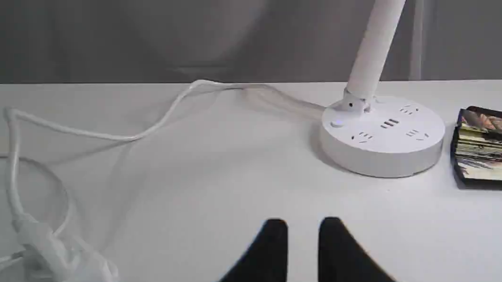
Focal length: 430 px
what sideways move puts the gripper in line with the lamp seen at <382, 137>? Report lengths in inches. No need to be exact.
4 in right
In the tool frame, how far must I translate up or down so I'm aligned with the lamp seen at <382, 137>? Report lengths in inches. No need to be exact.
3 in down
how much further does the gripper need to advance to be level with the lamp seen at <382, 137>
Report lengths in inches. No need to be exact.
approx. 13 in
